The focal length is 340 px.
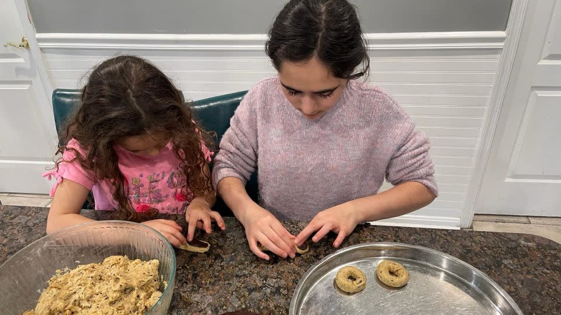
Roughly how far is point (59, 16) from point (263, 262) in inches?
73.9

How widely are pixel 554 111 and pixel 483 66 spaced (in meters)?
0.56

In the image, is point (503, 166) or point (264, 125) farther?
point (503, 166)

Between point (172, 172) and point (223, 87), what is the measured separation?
0.94 m

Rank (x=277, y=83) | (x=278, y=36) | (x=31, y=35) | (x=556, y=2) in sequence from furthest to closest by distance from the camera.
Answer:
(x=31, y=35), (x=556, y=2), (x=277, y=83), (x=278, y=36)

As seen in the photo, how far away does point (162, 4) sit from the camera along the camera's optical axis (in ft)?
5.64

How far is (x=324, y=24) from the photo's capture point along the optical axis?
0.74 meters

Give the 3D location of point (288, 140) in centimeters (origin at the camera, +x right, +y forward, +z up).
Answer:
(3, 101, 5)

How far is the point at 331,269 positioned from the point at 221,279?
0.23 metres

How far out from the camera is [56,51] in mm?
1923

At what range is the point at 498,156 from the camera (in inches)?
79.0

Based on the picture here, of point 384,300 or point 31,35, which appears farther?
point 31,35

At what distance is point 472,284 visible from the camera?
0.69 m

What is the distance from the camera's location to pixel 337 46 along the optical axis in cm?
75

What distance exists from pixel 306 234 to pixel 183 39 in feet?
4.60

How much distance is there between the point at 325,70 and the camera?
2.51 feet

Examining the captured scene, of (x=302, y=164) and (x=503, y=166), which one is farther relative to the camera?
(x=503, y=166)

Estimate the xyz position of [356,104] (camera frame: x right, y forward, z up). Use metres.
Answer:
(0.22, 0.96, 0.15)

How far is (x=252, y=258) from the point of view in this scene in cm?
74

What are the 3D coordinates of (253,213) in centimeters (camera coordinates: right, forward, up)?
(-7, 85, -14)

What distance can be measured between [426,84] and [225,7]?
109cm

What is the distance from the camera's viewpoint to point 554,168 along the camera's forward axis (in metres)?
2.04

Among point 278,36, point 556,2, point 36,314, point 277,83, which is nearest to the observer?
point 36,314
